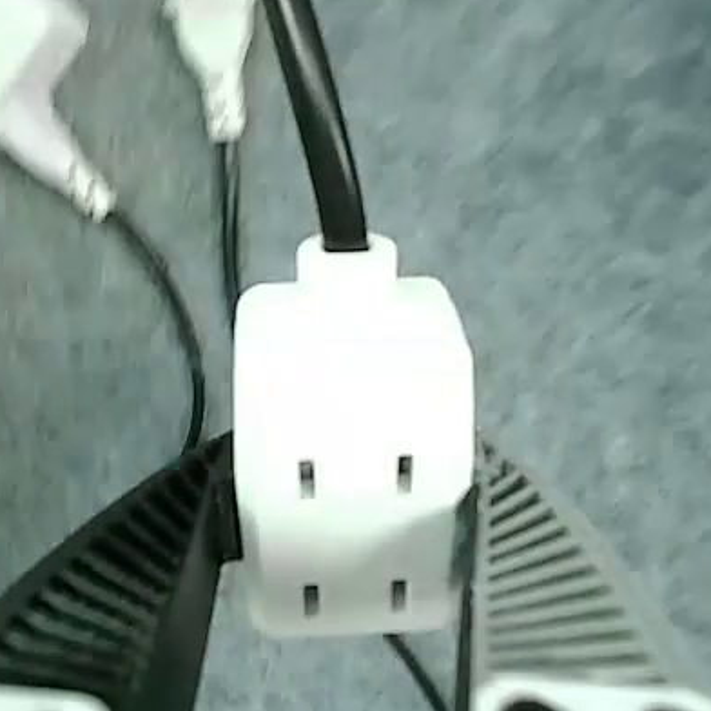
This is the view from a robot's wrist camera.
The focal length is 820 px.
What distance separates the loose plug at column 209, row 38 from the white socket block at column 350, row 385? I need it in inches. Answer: Straight line: 5.8 inches.
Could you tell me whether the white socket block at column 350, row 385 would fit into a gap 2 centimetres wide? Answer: No
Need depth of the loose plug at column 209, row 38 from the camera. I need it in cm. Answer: I'd say 22.1 centimetres.
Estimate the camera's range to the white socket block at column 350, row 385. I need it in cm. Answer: Close to 10.6 centimetres.
